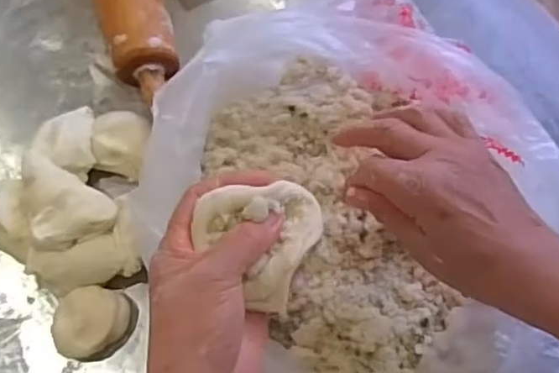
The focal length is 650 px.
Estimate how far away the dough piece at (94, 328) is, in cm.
46.7
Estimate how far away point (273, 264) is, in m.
0.364
